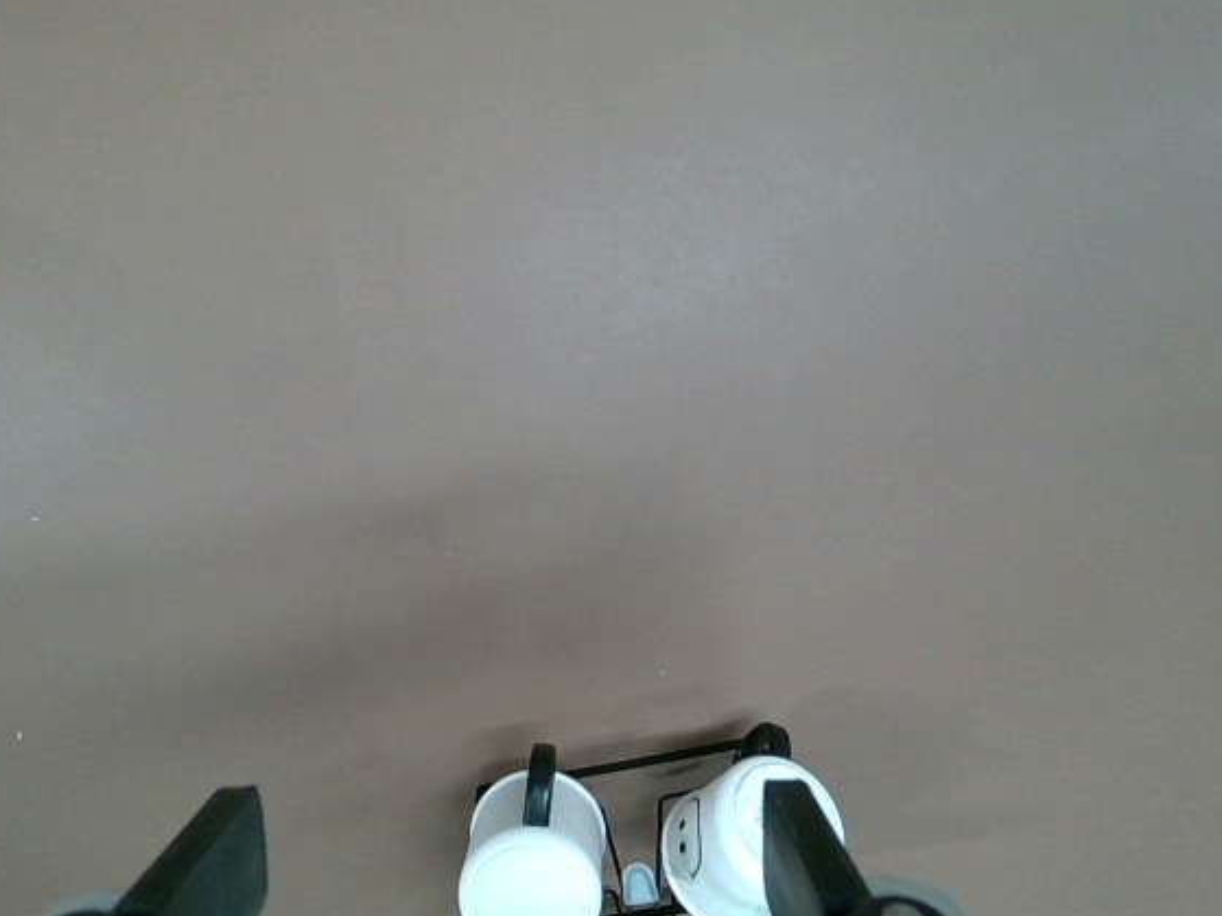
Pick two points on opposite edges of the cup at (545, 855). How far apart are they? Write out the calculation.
True span ≈ 7.9 cm
Endpoints: (468, 851), (599, 858)
Span in the image = √((599 - 468)² + (858 - 851)²) = 131 px
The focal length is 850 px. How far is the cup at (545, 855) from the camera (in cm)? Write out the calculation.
Distance from the camera = focal length × true span / span in the image = 850 × 7.9 / 131 = 51.3 cm
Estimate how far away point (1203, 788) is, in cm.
64.3
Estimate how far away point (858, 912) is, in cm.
10.8
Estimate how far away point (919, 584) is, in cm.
62.1
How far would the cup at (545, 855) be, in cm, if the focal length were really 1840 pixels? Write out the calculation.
Distance from the camera = focal length × true span / span in the image = 1840 × 7.9 / 131 = 111.0 cm
